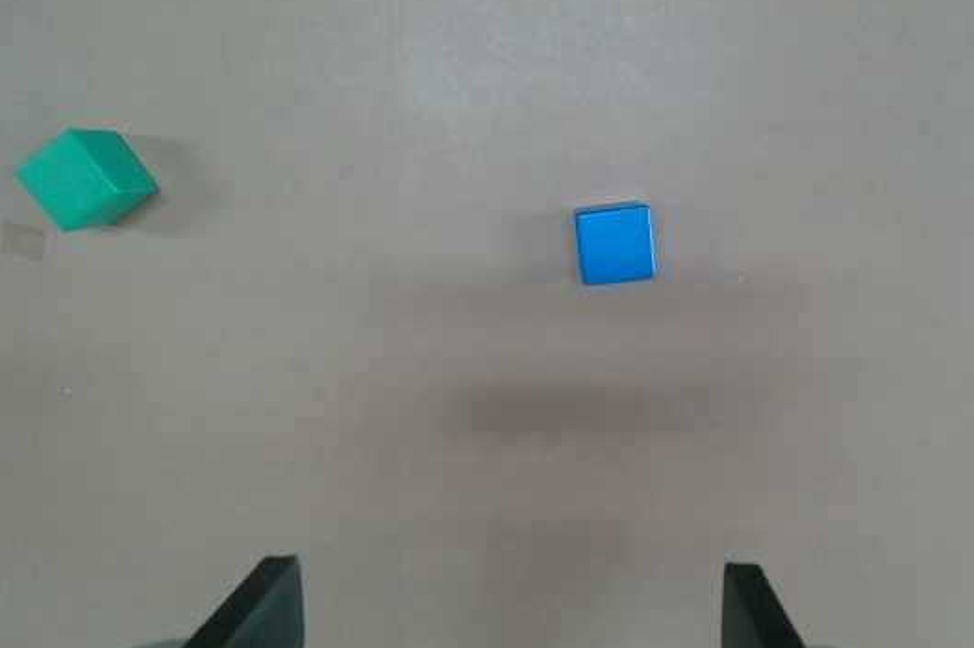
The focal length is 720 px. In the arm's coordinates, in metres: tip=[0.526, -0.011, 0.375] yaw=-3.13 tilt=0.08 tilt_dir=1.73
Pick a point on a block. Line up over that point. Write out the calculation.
Block: at (86, 178)
Where the gripper would land: (539, 296)
Error right in the picture ≈ -0.291 m
Error up in the picture ≈ 0.092 m
Picture right, in the arm's axes = (cos(yaw), sin(yaw)) = (cos(-3.13), sin(-3.13)) = (-1.000, -0.012)
Picture up, in the arm's axes = (-sin(yaw), cos(yaw)) = (0.012, -1.000)
Move = error right × picture right + error up × picture up = -0.291 × (-1.000, -0.012) + 0.092 × (0.012, -1.000) = (0.292, -0.089) m
Target = tip + move = (0.526, -0.011) + (0.292, -0.089) = (0.818, -0.100) m
Length of the move = √(0.292² + (-0.089)²) = 0.305 m
Lined up before the move (within 0.02 m)? 0.305 ≥ 0.02, so no
